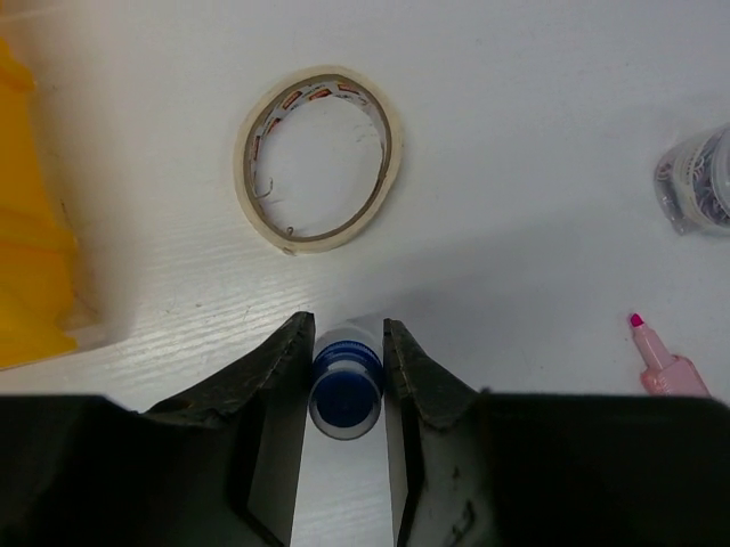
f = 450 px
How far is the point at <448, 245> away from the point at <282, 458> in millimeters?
approx. 174mm
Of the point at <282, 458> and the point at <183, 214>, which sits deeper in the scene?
the point at <183, 214>
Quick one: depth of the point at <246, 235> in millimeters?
approx. 240mm
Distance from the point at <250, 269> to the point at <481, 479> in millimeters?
approx. 217mm
